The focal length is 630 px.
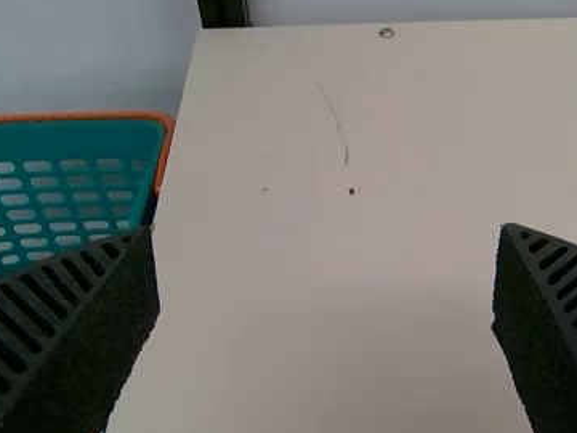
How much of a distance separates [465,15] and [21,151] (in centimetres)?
43.2

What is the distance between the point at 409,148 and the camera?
1.455 feet

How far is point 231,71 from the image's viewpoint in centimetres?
52.4

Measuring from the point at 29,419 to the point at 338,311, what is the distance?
0.899ft

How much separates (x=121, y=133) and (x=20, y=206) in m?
0.135

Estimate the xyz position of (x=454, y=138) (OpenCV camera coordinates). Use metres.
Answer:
(0.121, -0.057, 0.447)

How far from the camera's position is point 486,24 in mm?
549

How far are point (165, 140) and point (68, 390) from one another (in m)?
0.417

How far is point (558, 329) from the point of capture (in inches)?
3.72

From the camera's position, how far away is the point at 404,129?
0.459 m

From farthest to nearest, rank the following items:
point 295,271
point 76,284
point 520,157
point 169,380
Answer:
point 520,157
point 295,271
point 169,380
point 76,284

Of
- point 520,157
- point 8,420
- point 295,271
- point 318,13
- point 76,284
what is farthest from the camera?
point 318,13

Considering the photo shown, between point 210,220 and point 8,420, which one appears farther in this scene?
point 210,220

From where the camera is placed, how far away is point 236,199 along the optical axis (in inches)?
16.70

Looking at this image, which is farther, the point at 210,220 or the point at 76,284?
the point at 210,220

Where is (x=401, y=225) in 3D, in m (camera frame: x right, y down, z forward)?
(0.073, 0.006, 0.396)

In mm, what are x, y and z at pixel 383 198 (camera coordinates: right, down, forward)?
(64, -12, 413)

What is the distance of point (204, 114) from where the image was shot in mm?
489

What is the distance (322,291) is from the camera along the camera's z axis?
366 mm

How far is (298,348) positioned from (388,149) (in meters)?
0.170

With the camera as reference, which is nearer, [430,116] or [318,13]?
[430,116]

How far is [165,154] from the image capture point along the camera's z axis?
49.1 cm

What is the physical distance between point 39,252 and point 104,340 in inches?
23.04
